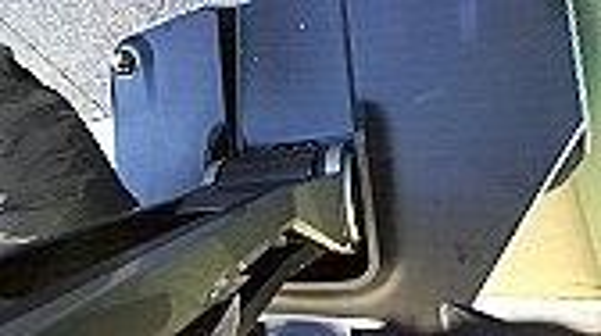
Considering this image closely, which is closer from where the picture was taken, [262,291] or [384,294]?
[262,291]

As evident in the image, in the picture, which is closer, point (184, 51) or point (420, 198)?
point (420, 198)

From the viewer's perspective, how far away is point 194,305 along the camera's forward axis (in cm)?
14.3

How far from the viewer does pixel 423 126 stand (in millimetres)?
380

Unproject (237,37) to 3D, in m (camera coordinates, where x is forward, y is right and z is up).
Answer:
(0.516, -0.098, 0.209)

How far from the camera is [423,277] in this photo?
1.233 feet

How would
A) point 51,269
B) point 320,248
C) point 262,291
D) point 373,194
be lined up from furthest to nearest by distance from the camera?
point 373,194
point 320,248
point 262,291
point 51,269

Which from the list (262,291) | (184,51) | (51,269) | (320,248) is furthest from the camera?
(184,51)

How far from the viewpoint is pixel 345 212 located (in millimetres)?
330

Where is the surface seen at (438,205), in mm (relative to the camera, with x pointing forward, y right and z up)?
(372, 159, -43)

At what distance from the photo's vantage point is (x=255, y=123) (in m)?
0.51

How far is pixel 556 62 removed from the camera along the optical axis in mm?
340

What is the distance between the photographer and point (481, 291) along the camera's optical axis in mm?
362

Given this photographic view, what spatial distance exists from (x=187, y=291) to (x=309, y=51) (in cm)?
40.0

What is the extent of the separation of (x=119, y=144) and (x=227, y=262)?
491 millimetres

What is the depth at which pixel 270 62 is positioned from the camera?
49.5 centimetres

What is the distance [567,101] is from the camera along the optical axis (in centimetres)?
33.7

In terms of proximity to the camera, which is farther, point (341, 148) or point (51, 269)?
point (341, 148)

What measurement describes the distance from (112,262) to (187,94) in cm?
43.4

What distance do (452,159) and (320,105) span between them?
7.47 inches

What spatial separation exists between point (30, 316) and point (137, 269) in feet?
0.11

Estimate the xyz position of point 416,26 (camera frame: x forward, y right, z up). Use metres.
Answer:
(0.390, 0.141, 0.171)

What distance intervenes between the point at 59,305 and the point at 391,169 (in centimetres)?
34.1
